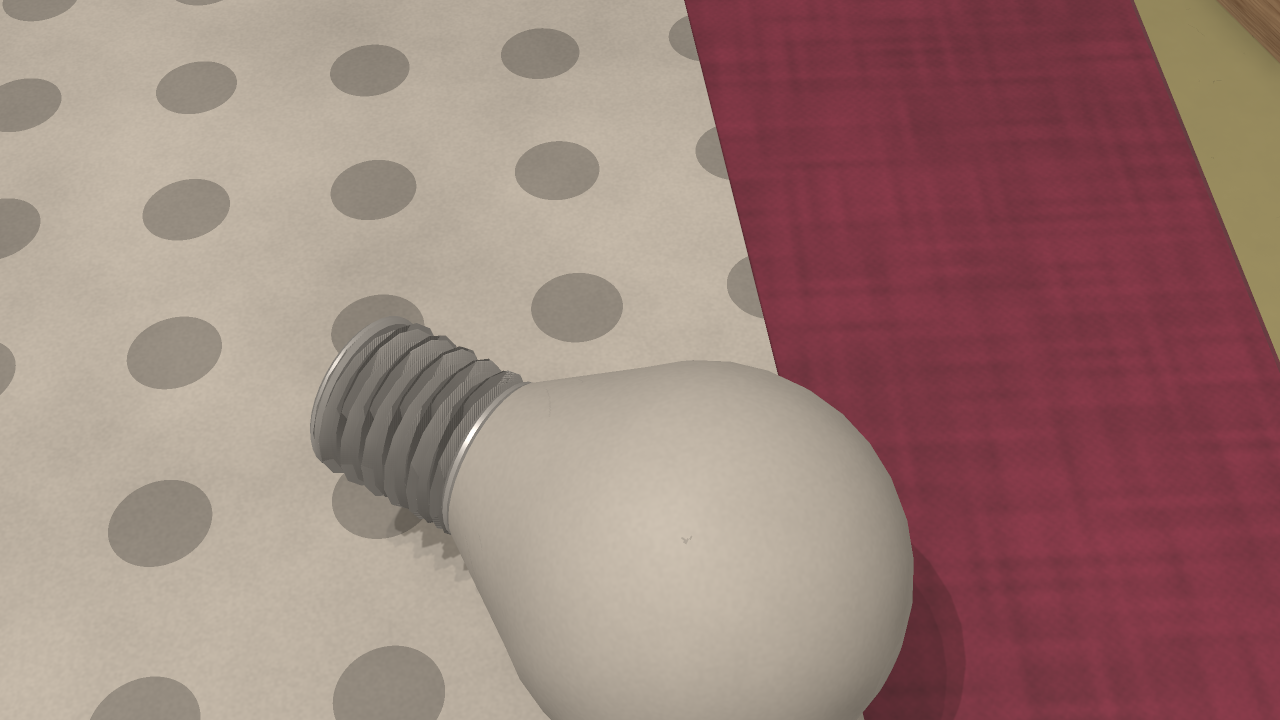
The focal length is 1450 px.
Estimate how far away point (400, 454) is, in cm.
20.4
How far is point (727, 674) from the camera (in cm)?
17.2
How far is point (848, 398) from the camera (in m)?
0.26
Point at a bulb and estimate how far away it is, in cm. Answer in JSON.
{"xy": [640, 525], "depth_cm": 17.3}
